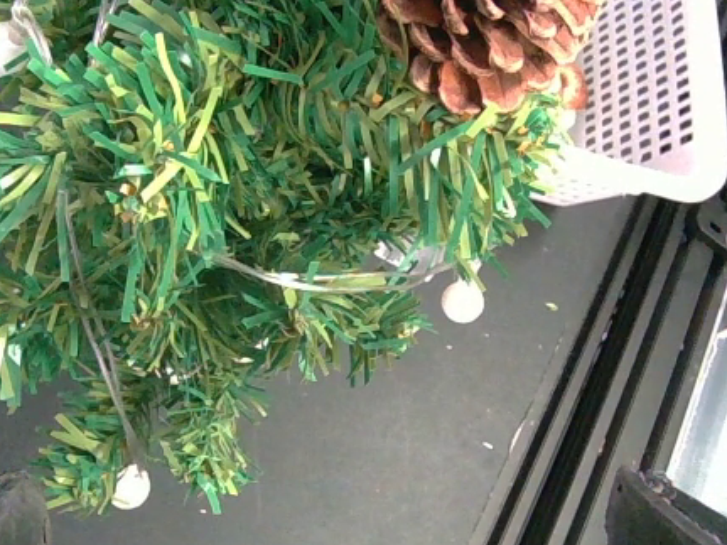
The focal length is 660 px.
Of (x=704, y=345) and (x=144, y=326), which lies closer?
(x=144, y=326)

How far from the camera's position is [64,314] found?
0.160 meters

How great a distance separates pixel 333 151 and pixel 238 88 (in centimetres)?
2.5

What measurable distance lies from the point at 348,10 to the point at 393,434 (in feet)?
0.957

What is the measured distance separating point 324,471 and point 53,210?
10.28 inches

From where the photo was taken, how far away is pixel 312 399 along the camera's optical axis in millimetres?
370

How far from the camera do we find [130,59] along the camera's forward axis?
0.119 metres

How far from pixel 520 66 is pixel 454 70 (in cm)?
1.6

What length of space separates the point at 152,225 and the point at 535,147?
0.076 m

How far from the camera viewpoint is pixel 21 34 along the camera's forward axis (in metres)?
0.148

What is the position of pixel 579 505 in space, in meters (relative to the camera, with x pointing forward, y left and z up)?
(0.410, -0.132, -0.143)

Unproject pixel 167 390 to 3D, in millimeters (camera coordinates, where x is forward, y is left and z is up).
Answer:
(182, 55, -33)

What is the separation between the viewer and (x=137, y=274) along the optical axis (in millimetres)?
125

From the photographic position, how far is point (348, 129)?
0.142 metres

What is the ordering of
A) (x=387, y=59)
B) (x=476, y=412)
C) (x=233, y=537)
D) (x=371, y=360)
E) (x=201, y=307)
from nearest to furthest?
1. (x=387, y=59)
2. (x=201, y=307)
3. (x=371, y=360)
4. (x=233, y=537)
5. (x=476, y=412)

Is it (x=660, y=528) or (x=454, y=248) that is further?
(x=454, y=248)

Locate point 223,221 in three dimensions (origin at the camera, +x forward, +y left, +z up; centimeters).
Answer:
(14.3, 3.1, 1.1)

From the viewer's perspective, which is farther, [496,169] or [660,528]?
[496,169]

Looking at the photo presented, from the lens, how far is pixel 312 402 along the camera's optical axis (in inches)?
14.56

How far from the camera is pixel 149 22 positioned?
137mm

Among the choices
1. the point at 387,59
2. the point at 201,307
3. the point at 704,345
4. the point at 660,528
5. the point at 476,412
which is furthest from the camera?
the point at 704,345

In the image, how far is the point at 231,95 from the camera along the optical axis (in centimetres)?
14.6

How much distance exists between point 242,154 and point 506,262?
12.64 inches
